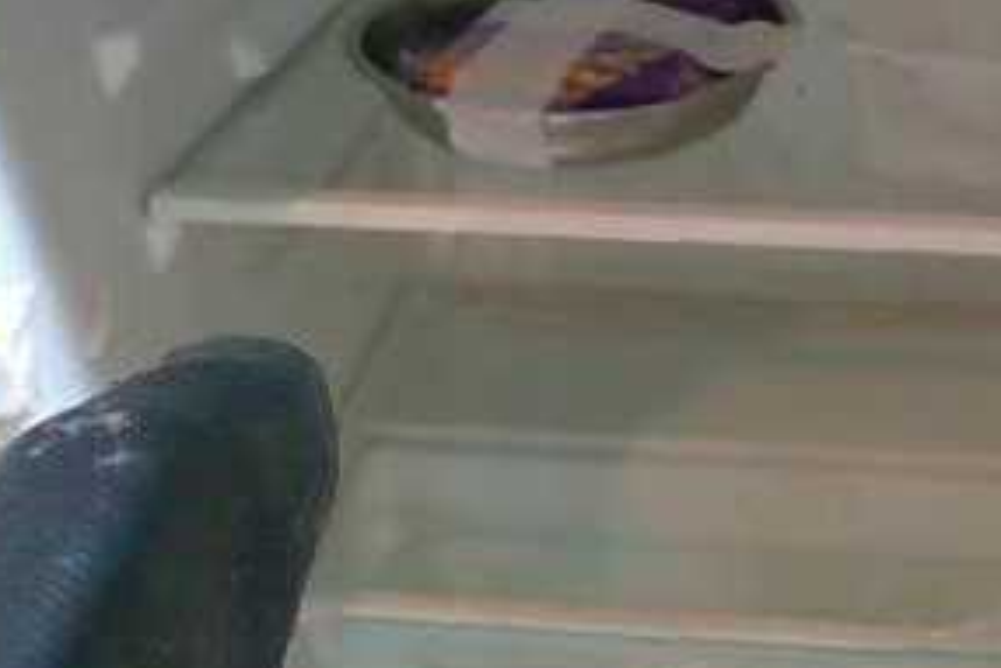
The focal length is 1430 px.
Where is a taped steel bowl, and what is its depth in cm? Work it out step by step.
Pixel: (572, 47)
Endpoints: (358, 62), (775, 62)
Apparent size = 775 - 358 = 417 px
Real size: about 14.3 cm
Depth = focal length * real size / apparent size = 1430 * 14.3 / 417 = 49.0 cm
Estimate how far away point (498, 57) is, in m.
0.484
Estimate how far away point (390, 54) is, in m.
0.498
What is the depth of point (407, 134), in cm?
48.9
